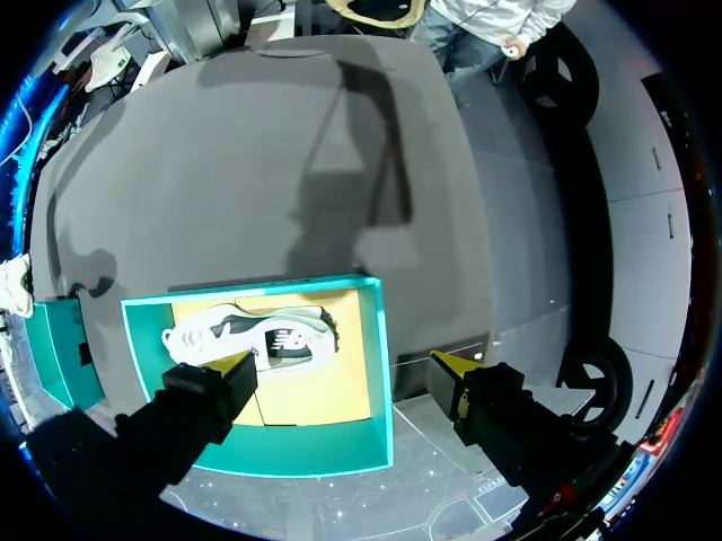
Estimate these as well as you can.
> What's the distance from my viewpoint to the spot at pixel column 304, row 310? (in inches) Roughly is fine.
15 inches
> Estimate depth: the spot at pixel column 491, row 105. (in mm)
1280 millimetres
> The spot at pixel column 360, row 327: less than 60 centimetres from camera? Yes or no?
Yes
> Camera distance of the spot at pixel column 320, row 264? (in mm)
396 millimetres
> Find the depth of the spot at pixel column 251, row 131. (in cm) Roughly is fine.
38 centimetres
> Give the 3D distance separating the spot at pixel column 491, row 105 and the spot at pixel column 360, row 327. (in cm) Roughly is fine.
194 centimetres
